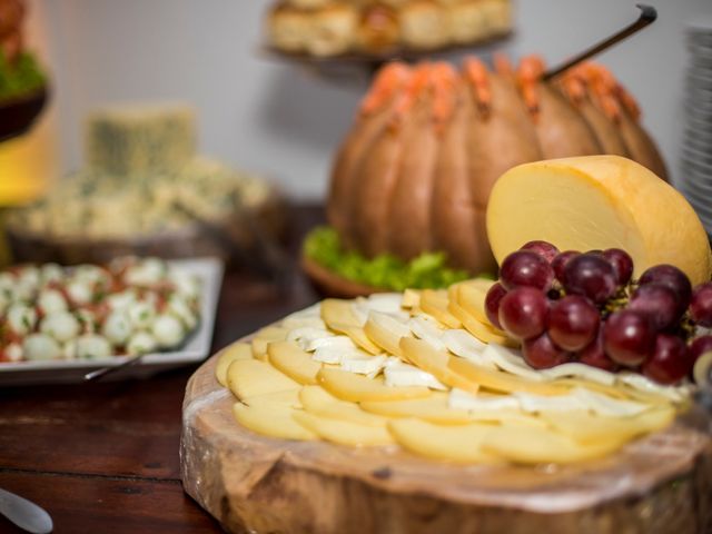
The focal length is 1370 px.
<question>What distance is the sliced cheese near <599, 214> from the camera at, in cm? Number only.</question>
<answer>70.0</answer>
